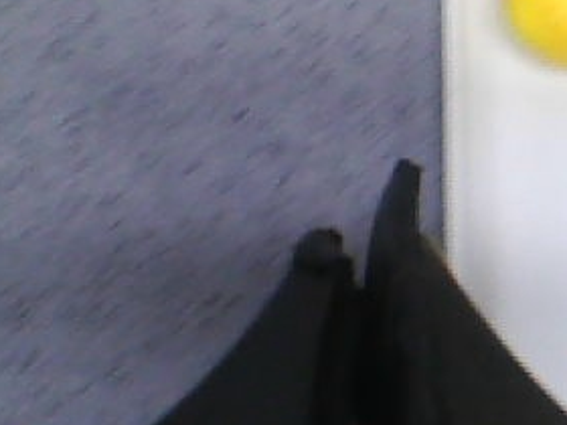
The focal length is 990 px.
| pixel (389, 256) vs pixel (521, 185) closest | Pixel (389, 256). |
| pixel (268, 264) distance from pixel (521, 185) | 86 mm. |
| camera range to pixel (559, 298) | 314 mm. |
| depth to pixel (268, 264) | 321 mm. |
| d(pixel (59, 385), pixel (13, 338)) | 20 mm. |
